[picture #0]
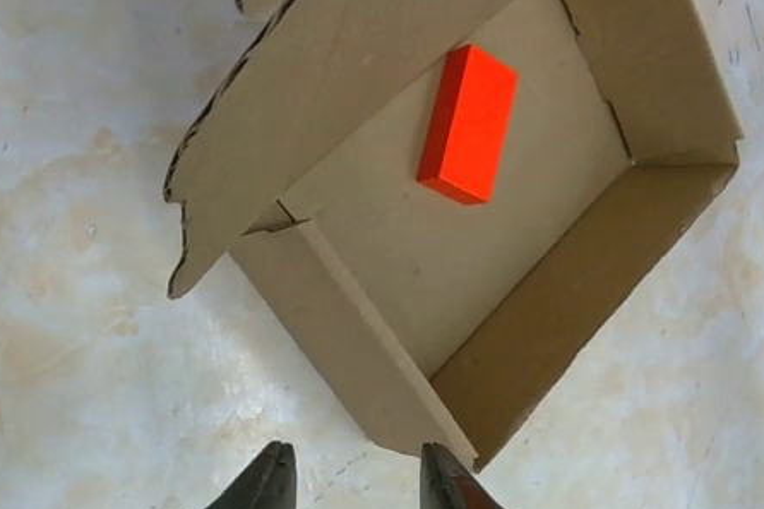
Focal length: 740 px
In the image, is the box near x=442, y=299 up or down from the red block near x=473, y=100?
down
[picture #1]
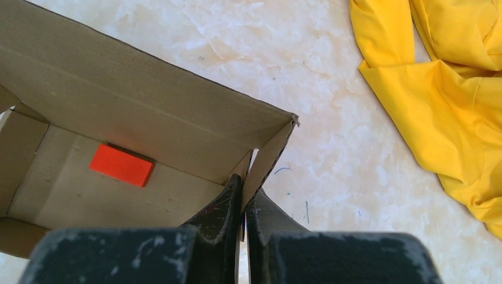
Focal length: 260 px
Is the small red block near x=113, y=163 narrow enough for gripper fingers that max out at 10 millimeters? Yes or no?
No.
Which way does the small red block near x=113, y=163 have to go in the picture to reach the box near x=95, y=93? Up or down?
up
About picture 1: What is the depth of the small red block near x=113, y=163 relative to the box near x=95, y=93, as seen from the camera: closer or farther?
farther
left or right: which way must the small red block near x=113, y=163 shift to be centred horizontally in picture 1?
right
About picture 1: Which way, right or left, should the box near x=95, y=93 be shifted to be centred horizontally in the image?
right
